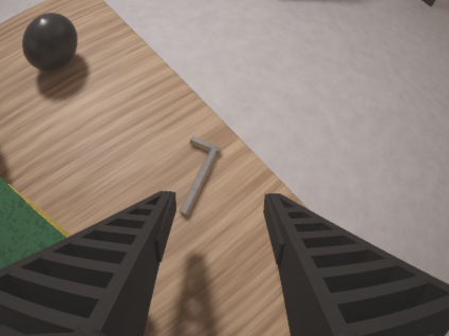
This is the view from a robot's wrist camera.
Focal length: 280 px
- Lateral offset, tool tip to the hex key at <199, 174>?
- Left by 0.011 meters.
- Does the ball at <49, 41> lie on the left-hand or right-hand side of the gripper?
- Left.
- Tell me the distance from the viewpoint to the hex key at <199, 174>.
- 0.146 meters.
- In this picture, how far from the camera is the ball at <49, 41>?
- 0.148 meters.
